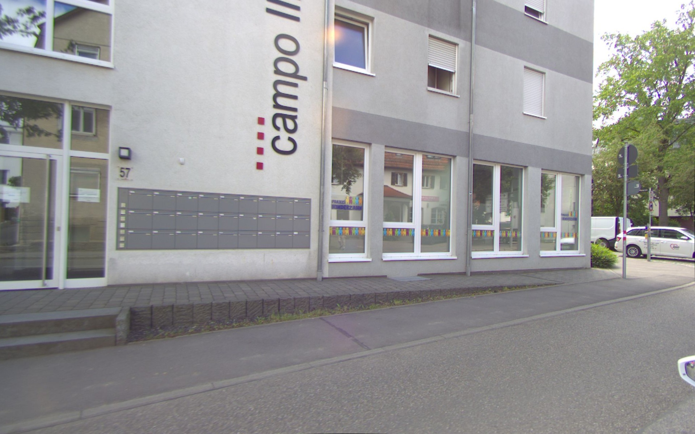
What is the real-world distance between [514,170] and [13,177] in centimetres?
1295

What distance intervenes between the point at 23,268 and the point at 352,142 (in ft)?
25.0

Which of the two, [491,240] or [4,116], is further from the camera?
[491,240]

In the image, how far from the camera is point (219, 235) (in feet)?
22.4

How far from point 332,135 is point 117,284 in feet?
16.2

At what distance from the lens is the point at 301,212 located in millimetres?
7559

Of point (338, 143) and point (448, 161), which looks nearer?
point (338, 143)

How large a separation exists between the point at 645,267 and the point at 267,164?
42.3ft

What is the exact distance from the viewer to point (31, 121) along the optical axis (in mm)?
7518

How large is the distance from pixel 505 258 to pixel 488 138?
3385 millimetres

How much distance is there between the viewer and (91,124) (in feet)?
27.0

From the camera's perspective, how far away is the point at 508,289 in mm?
7812

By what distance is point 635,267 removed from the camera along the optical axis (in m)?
11.8

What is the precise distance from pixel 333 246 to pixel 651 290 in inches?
296

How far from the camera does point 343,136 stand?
7.98 metres

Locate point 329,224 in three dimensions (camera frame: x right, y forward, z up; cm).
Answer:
(-47, 799, -9)

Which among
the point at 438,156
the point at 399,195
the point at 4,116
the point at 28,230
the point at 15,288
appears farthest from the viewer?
the point at 399,195

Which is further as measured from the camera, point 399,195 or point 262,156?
point 399,195

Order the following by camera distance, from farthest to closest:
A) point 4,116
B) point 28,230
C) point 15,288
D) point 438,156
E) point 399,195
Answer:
point 399,195, point 438,156, point 28,230, point 4,116, point 15,288

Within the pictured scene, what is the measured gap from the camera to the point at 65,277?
586 centimetres

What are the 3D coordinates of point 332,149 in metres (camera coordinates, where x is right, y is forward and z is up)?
(-0.46, 9.47, 1.79)

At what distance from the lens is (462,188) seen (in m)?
9.68

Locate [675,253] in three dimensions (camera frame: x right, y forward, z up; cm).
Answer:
(1424, 1561, -141)
